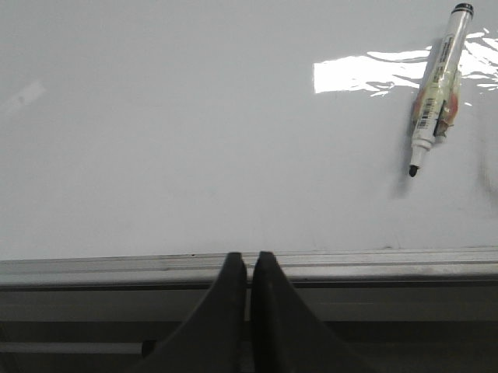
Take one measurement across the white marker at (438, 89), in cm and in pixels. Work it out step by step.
Actual size: about 2.5 cm
Edges: (425, 85), (457, 95)
Size in the image = sqrt((457 - 425)^2 + (95 - 85)^2) = 34 px
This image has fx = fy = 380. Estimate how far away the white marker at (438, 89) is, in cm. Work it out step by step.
Depth = focal length * actual size / size in the image = 380 * 2.5 / 34 = 27.9 cm
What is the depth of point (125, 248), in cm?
29.4
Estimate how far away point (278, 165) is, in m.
0.297
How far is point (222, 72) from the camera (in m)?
0.326
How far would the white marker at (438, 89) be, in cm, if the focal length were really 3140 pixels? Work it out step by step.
Depth = focal length * actual size / size in the image = 3140 * 2.5 / 34 = 230.9 cm
